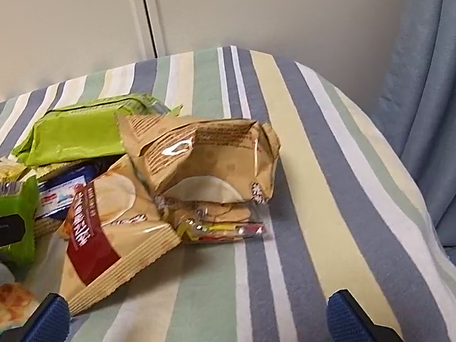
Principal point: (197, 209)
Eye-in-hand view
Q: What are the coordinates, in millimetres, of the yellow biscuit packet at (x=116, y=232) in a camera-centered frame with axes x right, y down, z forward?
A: (-40, 14, 156)
